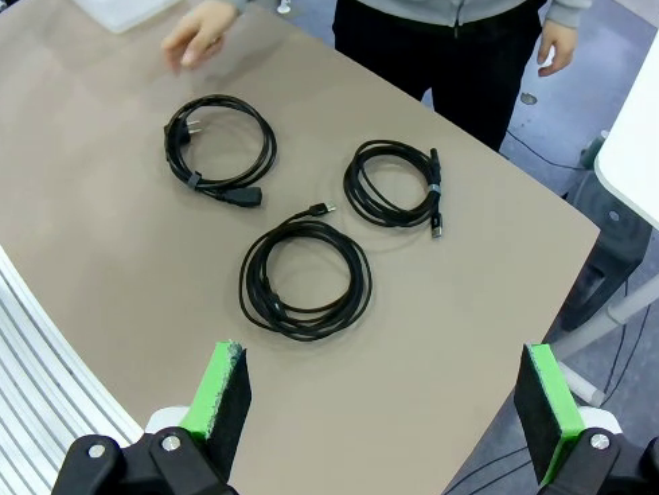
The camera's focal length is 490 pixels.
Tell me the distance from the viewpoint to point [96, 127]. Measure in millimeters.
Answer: 670 mm or so.
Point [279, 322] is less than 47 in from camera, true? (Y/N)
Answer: Y
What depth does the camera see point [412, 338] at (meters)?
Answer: Roughly 0.553 m.
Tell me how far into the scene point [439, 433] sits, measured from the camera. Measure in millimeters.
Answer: The depth is 503 mm.
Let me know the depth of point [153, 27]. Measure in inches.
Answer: It's about 30.8 in away.
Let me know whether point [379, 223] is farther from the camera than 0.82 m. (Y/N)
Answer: N
